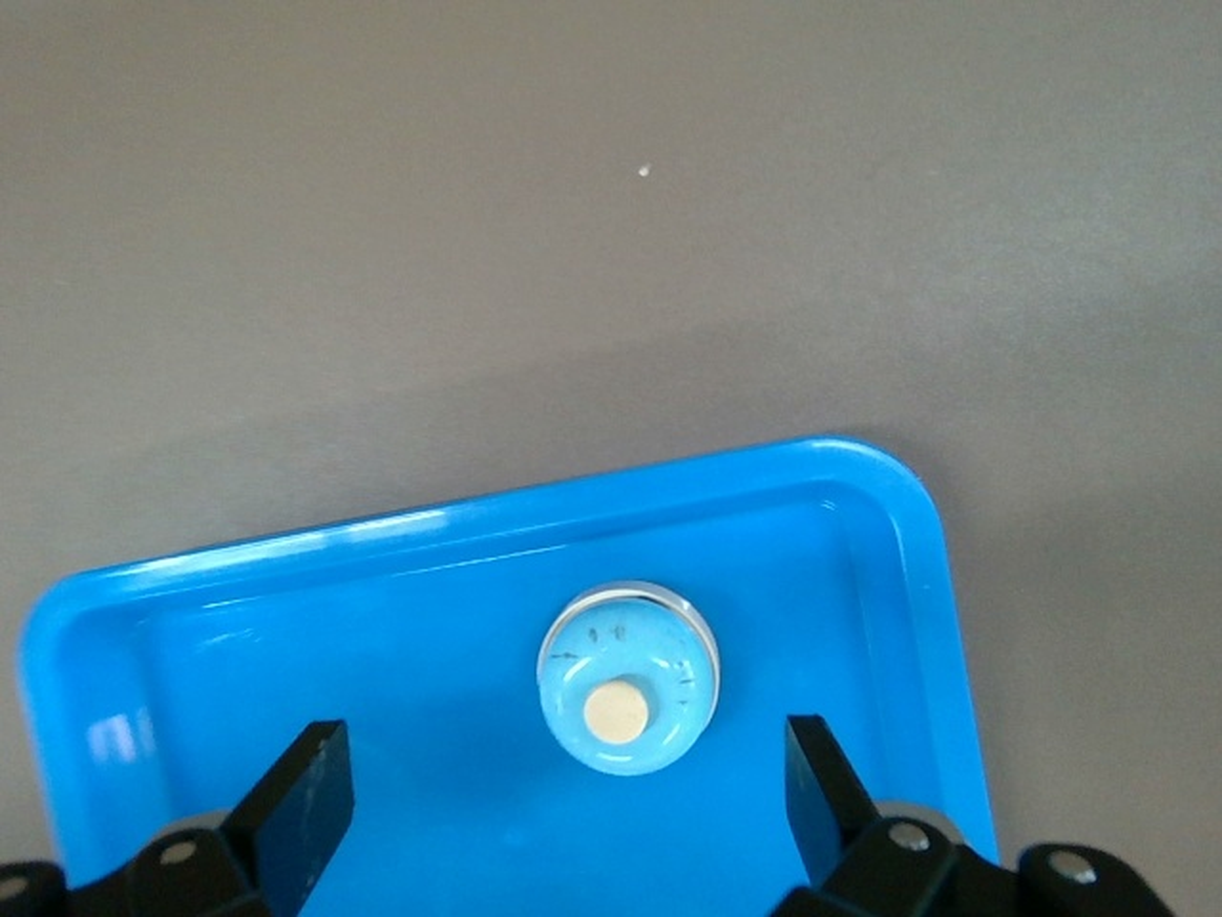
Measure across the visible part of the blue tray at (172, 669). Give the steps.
True size ≈ 32.2 cm
Edge pixels: (51, 810), (960, 643)
Size in pixels = √((960 − 51)² + (810 − 643)²) = 924 px
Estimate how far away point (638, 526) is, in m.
0.26
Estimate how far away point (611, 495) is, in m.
0.24
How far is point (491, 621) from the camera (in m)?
0.28
